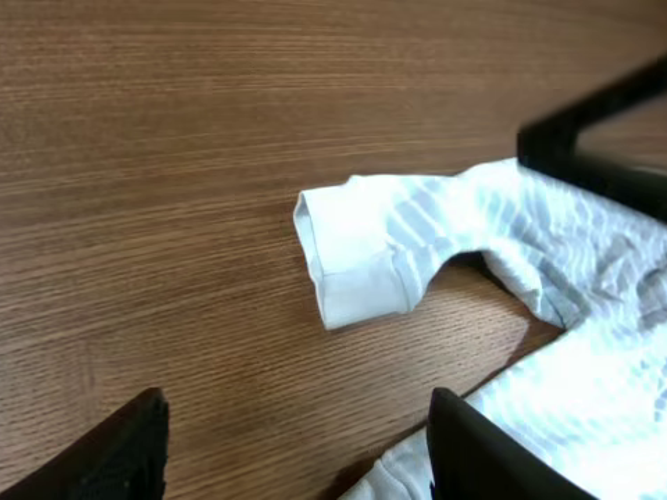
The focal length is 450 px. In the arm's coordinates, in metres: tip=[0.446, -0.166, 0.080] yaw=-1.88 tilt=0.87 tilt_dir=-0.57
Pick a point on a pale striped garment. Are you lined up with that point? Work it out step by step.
Pale striped garment: pixel (621, 403)
Where the gripper would land, going straight down: (228, 417)
Gap right in the image ~ 0.205 m
Gap up in the image ~ 0.010 m
Image right, in the arm's axes = (cos(yaw), sin(yaw)) = (cos(-1.88), sin(-1.88)) = (-0.304, -0.953)
Image up, in the arm's axes = (-sin(yaw), cos(yaw)) = (0.953, -0.304)
Move = gap right * image right + gap up * image up = 0.205 * (-0.304, -0.953) + 0.010 * (0.953, -0.304) = (-0.053, -0.198) m
Goal = tip + move = (0.446, -0.166) + (-0.053, -0.198) = (0.393, -0.364) m
Distance to move = sqrt((-0.053)**2 + (-0.198)**2) = 0.205 m
Lined up (within 0.02 m)? 0.205 >= 0.02, so no
